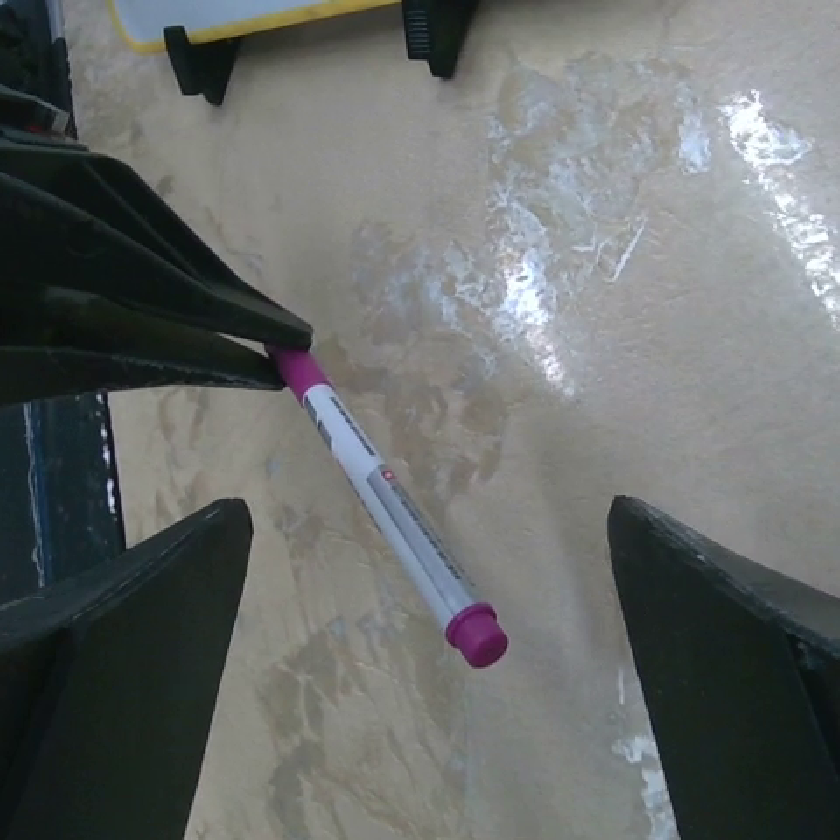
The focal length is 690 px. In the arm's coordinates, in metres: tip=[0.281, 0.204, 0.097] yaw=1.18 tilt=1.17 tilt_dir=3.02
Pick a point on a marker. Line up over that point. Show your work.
Marker: at (468, 620)
Where the gripper would land: (428, 513)
Gap right in the image ≈ 0.015 m
Gap up in the image ≈ -0.022 m
Image right, in the arm's axes = (cos(yaw), sin(yaw)) = (cos(1.18), sin(1.18)) = (0.381, 0.925)
Image up, in the arm's axes = (-sin(yaw), cos(yaw)) = (-0.925, 0.381)
Move = gap right × image right + gap up × image up = 0.015 × (0.381, 0.925) + (-0.022) × (-0.925, 0.381) = (0.026, 0.005) m
Goal = tip + move = (0.281, 0.204) + (0.026, 0.005) = (0.307, 0.209) m
Length of the move = √(0.026² + 0.005²) = 0.026 m
Lined up before moving (within 0.02 m)? 0.026 ≥ 0.02, so no
